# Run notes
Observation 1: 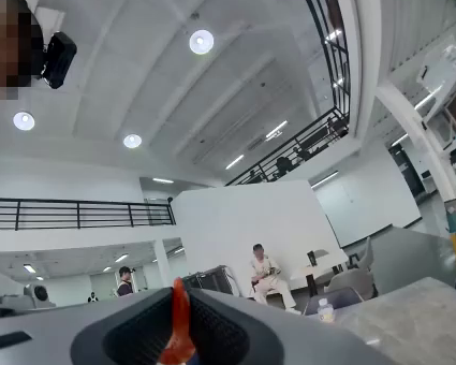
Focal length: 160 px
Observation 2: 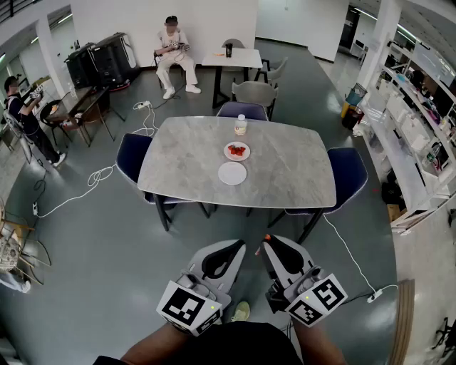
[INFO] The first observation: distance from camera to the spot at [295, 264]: 9.7 feet.
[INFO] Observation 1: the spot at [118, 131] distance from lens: 15.6 feet.
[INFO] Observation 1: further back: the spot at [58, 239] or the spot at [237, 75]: The spot at [237, 75].
